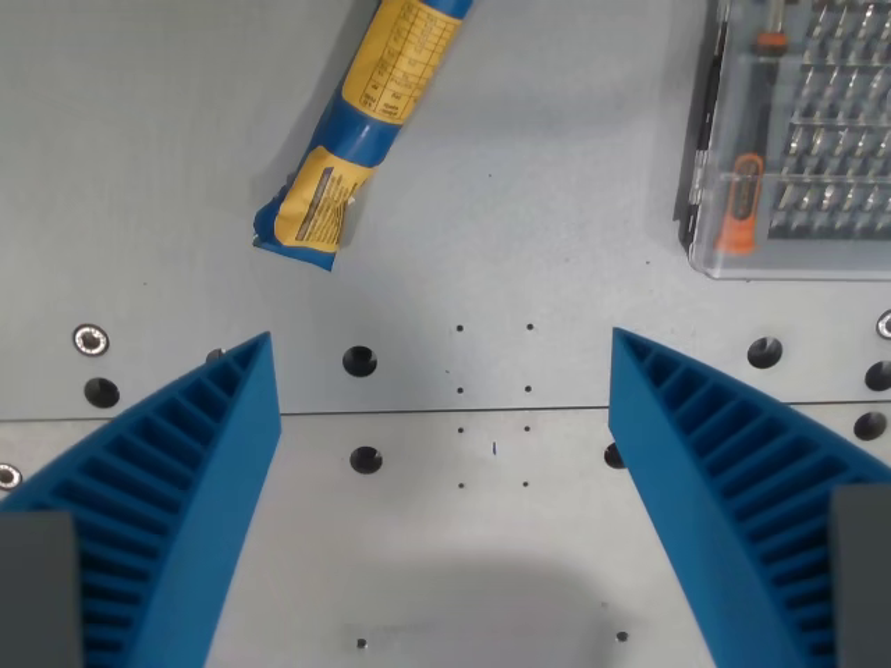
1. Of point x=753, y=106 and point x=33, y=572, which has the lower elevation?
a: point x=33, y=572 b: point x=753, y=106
b
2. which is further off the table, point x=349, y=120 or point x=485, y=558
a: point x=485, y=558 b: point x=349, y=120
b
